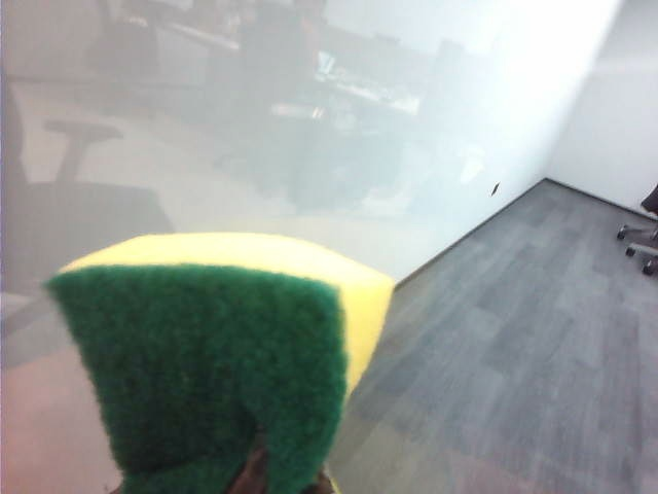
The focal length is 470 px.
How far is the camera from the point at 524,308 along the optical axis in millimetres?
2695

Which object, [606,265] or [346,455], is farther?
[606,265]

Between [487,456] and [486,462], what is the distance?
0.03 meters

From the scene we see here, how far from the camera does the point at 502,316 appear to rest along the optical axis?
2.54 m

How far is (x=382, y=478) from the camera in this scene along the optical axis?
1.40 metres

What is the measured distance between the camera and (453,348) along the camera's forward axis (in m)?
2.13

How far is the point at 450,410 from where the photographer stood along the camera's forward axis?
1.76 m

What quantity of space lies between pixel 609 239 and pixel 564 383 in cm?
290.0

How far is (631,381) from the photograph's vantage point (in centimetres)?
228.4

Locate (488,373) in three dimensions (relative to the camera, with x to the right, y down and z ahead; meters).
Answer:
(0.668, 0.553, 2.037)

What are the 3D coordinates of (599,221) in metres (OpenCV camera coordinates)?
(2.812, -0.253, 4.988)

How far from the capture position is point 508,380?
202.8 centimetres

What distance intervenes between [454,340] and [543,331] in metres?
0.62

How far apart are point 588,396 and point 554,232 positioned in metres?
2.43

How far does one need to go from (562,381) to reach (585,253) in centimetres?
211.5

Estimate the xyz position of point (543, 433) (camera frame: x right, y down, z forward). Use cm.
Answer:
(78.7, 71.0, 177.5)

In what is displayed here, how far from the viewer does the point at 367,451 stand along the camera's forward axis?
147.7 cm

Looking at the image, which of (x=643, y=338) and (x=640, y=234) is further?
(x=640, y=234)

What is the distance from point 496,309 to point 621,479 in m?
1.05

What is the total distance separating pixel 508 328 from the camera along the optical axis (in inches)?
95.89

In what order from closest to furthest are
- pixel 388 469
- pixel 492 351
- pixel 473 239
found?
1. pixel 388 469
2. pixel 492 351
3. pixel 473 239

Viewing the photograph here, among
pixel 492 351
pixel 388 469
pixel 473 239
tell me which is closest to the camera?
pixel 388 469

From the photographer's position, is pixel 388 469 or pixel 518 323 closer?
pixel 388 469
